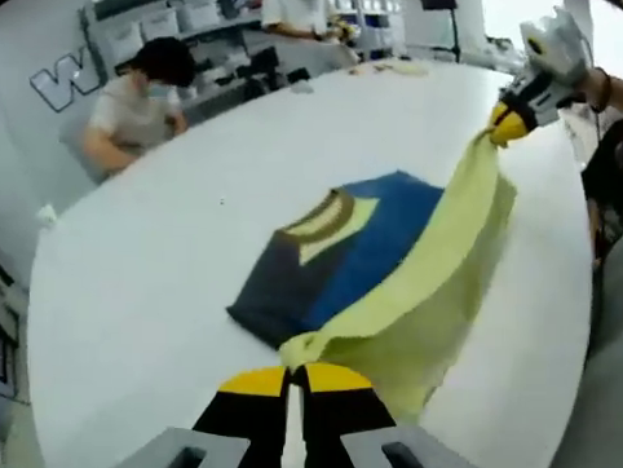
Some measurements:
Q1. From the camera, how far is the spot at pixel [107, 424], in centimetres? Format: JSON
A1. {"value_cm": 18.9}

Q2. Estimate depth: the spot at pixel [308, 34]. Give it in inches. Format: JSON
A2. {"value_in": 49.5}

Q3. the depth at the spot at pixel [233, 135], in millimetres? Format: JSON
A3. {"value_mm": 768}

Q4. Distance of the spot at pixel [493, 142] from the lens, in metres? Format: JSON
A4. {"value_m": 0.263}

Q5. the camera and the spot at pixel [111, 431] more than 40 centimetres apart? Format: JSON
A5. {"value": false}

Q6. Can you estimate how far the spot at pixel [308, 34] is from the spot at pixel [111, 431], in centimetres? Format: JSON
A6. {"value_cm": 173.3}

